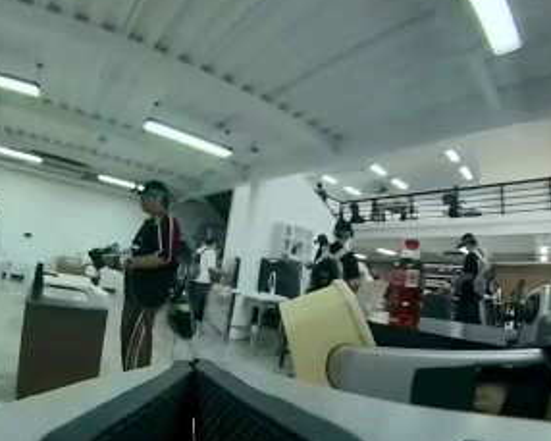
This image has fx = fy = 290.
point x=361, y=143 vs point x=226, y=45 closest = point x=226, y=45
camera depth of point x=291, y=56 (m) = 2.4
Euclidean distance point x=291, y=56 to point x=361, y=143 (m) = 1.7
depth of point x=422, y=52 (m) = 2.2
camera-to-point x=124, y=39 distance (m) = 2.0
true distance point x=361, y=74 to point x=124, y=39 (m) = 2.1
